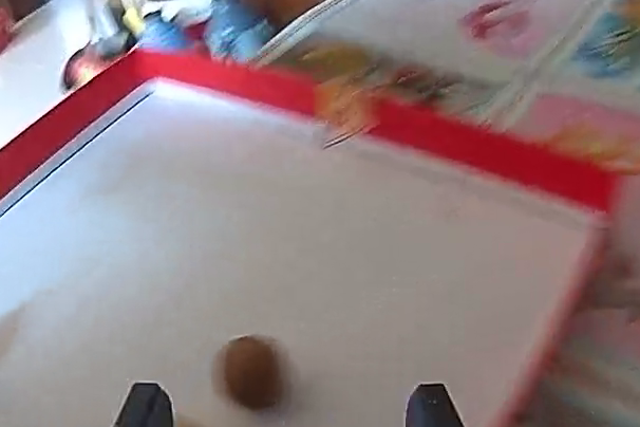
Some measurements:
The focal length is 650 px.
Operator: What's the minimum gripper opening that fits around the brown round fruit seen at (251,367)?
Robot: 2.0 cm
